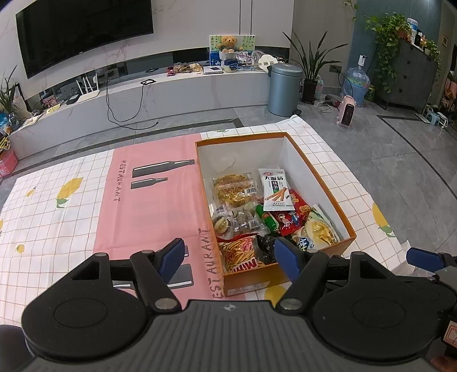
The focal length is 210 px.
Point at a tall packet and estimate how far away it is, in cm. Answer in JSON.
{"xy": [276, 189], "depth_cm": 43.9}
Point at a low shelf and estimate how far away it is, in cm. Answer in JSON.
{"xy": [171, 94], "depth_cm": 142.8}
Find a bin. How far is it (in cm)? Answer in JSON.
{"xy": [284, 89], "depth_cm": 139.3}
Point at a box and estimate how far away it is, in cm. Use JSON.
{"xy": [320, 183], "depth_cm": 35.9}
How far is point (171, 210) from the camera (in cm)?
44.8
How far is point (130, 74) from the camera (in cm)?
146.8
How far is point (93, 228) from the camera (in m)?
0.409
